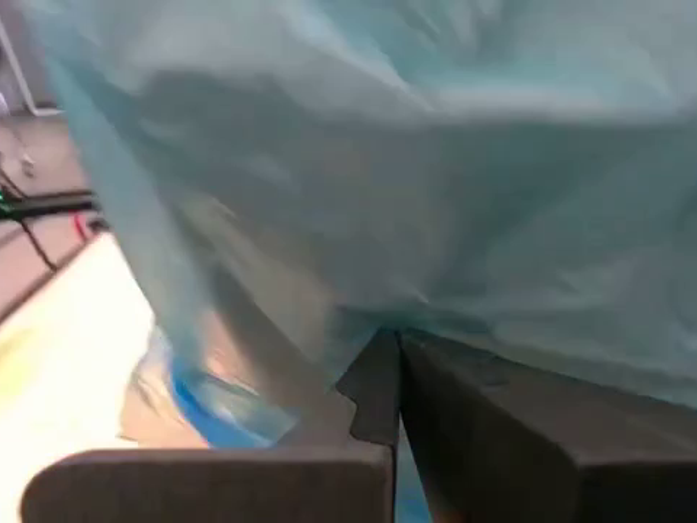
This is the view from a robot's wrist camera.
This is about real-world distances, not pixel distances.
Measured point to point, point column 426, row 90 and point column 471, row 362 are 43 mm apart.
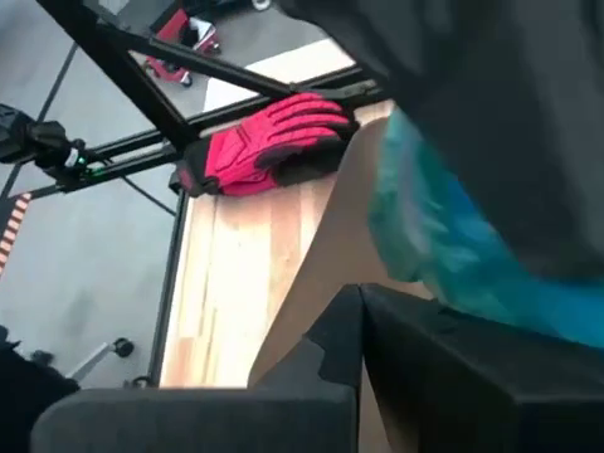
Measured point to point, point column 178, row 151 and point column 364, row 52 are 638 mm apart.
